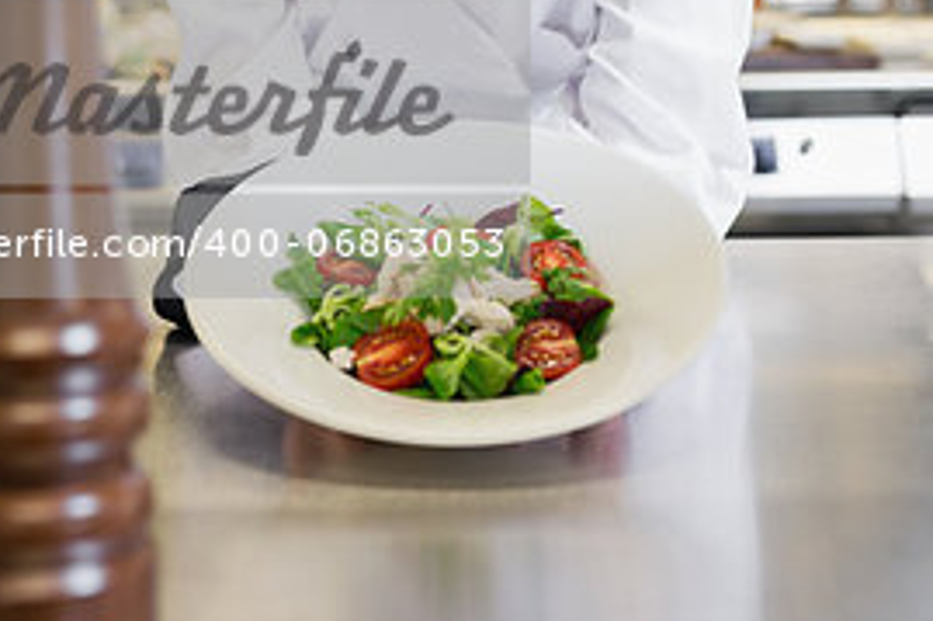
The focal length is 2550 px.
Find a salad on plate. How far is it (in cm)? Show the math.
Location: (449, 300)
Endpoints: (275, 282), (612, 310)
Apparent span = √((612 − 275)² + (310 − 282)²) = 338 px
Actual span ≈ 17.6 cm
Distance from the camera = focal length × actual span ÷ apparent span = 2550 × 17.6 ÷ 338 = 132.8 cm
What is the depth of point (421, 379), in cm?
128.1
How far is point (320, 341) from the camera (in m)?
1.32
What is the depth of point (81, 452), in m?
0.93
